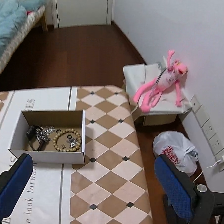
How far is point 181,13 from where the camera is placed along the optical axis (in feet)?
2.378

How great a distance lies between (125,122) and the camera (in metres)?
0.459

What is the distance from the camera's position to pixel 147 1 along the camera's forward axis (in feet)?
3.460

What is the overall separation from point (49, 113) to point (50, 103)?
0.109m

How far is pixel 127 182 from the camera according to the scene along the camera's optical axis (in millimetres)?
344

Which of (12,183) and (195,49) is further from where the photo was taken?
(195,49)

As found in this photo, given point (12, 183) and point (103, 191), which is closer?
point (12, 183)

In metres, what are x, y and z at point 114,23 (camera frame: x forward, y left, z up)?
(2.159, -0.073, 1.399)

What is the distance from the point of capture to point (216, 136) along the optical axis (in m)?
0.636

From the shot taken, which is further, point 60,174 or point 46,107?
point 46,107

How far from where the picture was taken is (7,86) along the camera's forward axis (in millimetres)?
1153

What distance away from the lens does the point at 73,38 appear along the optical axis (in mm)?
1826

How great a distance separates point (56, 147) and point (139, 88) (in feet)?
2.156

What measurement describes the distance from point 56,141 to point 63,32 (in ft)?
6.831

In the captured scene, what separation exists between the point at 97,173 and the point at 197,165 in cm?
71.2

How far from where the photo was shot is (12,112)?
44.0cm

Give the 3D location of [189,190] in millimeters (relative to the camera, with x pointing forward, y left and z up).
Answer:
(69, -44, -43)
